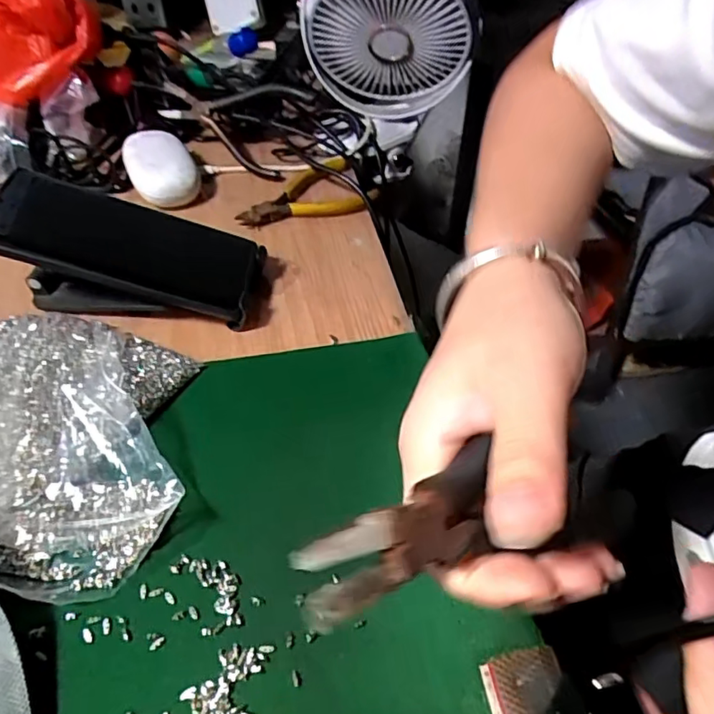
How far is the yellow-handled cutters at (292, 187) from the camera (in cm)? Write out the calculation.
Endpoints: (235, 217), (348, 168)
True size ≈ 10.7 cm
Size in the image = √((348 − 235)² + (217 − 168)²) = 123 px
Focal length ≈ 560 px
Distance = focal length × true size / size in the image = 560 × 10.7 / 123 = 48.7 cm
